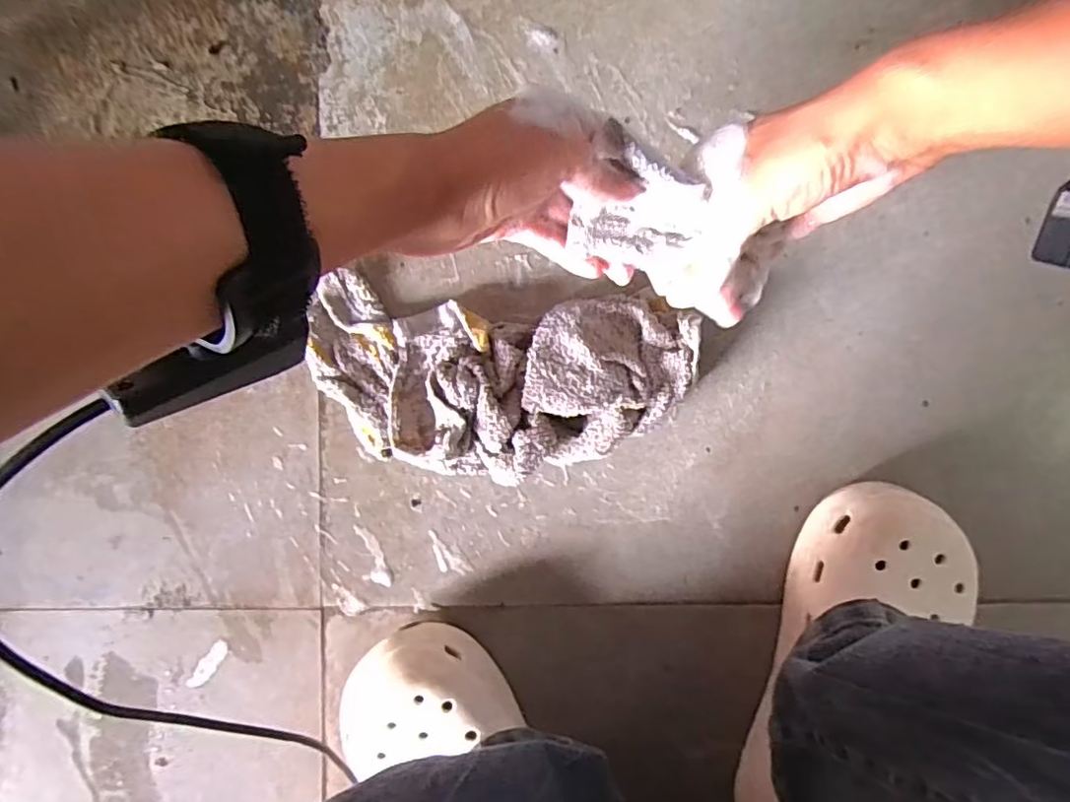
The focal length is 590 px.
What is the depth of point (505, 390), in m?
0.37
